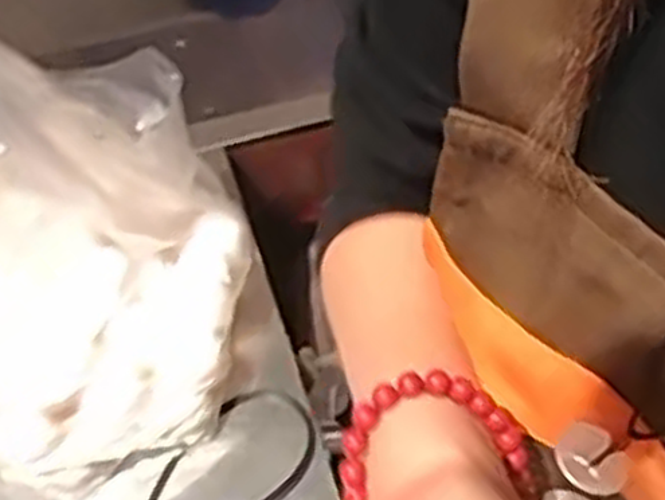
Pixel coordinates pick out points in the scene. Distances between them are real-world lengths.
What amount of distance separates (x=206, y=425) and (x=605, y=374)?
0.499 metres

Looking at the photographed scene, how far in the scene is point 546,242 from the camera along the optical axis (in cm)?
28.1

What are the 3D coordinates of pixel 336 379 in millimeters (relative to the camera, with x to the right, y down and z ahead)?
(5, 124, 967)

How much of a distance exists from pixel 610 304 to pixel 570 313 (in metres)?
0.016

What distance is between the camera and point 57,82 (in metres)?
0.667

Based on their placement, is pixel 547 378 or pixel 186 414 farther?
pixel 186 414

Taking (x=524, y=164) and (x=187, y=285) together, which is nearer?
(x=524, y=164)

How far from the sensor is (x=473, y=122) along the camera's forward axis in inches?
10.95

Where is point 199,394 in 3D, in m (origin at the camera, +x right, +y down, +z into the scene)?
(-0.092, 0.101, 0.719)

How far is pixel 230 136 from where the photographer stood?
0.902m

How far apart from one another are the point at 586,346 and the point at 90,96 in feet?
1.587

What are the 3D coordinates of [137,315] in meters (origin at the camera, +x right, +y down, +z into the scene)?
(-0.135, 0.046, 0.722)

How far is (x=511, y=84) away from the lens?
0.259m

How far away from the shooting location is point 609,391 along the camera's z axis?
279mm

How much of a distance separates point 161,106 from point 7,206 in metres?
0.130

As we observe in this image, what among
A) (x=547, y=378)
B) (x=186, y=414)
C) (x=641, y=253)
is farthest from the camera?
(x=186, y=414)

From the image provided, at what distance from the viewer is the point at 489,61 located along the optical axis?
0.259 metres

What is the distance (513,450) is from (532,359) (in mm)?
28

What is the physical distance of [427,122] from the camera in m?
0.359

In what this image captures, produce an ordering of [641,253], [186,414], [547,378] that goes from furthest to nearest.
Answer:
[186,414] → [547,378] → [641,253]

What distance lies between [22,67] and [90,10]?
2.568 ft

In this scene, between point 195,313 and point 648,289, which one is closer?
point 648,289

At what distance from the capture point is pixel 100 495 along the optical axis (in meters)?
0.761
